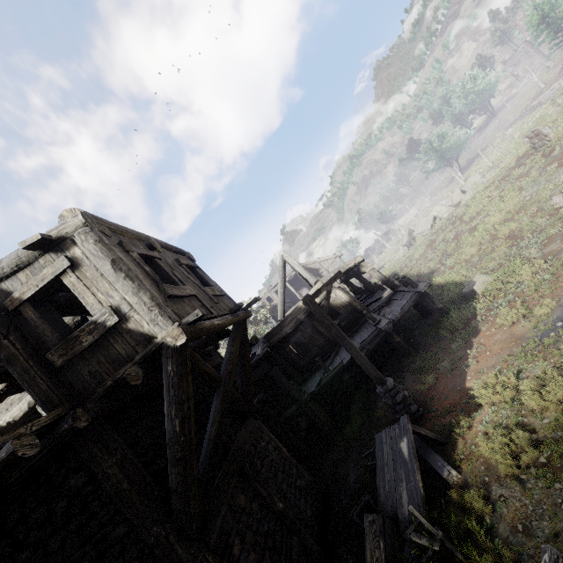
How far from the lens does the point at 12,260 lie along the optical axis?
193 inches

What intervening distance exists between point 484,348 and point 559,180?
10633mm

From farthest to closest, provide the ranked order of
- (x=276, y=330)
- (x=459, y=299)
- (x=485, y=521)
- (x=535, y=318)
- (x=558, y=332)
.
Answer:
(x=276, y=330), (x=459, y=299), (x=535, y=318), (x=558, y=332), (x=485, y=521)

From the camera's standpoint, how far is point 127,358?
4.73 m

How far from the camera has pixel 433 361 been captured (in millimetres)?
9828

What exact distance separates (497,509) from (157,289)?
6772mm

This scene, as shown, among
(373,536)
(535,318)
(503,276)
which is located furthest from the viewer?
(503,276)

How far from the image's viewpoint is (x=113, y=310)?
4.71 metres

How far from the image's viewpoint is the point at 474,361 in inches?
314

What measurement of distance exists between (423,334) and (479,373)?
5.48 metres

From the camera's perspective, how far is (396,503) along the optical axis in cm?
575

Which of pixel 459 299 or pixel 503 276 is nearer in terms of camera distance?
pixel 503 276

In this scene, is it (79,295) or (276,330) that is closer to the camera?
(79,295)

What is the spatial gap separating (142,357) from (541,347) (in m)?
8.41

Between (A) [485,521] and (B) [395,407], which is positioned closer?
(A) [485,521]

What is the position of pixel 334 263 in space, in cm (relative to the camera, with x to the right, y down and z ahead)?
(733, -248, 3878)

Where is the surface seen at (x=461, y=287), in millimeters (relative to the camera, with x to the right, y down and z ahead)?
(8313, 264, 13008)

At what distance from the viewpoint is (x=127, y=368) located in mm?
4598

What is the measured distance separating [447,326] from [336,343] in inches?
205

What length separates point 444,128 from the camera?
166ft

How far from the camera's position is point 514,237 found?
12.8 m

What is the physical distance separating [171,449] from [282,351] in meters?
10.7

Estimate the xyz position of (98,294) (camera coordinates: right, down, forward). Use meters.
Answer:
(-3.14, 0.22, 4.82)
